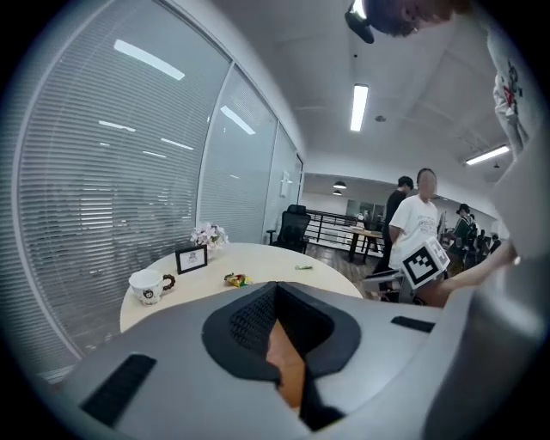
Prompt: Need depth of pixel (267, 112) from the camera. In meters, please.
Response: 1.417 meters.

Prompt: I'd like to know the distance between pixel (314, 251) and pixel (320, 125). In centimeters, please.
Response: 320.4 centimeters.

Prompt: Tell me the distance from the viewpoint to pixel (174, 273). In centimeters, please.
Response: 45.4 centimeters.

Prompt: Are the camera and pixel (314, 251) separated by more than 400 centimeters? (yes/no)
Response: No.

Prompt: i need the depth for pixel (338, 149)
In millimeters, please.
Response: 3058 millimeters.

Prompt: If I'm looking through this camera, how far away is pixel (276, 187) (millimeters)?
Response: 2068 millimeters.

